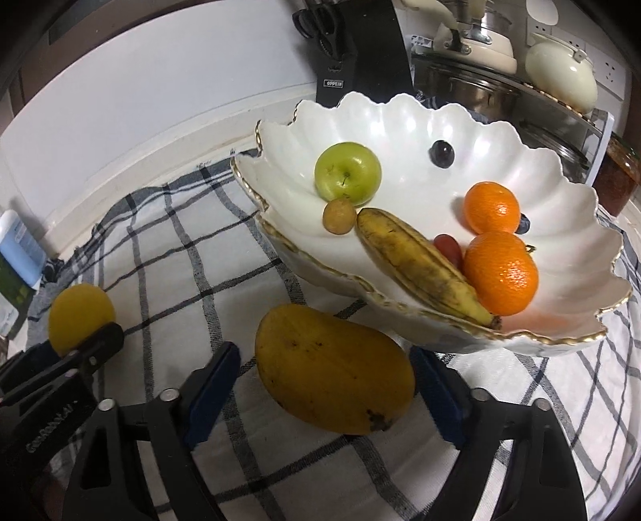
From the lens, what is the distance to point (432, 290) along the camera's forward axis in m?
0.10

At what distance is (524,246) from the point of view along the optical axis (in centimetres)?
9.8

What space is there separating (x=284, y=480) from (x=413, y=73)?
23.43 inches

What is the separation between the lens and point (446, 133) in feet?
0.71

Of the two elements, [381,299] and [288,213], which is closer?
[381,299]

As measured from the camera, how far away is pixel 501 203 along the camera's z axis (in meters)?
0.13

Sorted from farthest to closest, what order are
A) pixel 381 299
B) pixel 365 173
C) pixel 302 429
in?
pixel 365 173, pixel 302 429, pixel 381 299

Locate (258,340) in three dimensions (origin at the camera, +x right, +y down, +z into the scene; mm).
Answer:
(-29, 29, 105)

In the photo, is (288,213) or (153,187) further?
(153,187)

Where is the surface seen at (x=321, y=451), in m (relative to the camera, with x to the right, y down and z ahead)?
(-0.001, 0.082, 0.094)

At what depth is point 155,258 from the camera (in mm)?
179

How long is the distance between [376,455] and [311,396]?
49 millimetres

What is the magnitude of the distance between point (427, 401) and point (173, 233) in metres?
0.23

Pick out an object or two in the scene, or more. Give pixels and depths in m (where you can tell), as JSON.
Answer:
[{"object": "cream teapot", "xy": [561, 75]}, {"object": "white scalloped bowl", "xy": [561, 223]}, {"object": "green apple", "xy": [345, 172], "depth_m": 0.156}, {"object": "yellow mango", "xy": [335, 367], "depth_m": 0.086}, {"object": "banana", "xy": [420, 264], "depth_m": 0.109}]

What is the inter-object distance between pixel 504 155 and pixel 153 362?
0.36m

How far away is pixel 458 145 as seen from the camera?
0.709ft

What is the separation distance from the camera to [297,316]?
10.8 centimetres

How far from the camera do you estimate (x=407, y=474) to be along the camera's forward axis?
82 mm
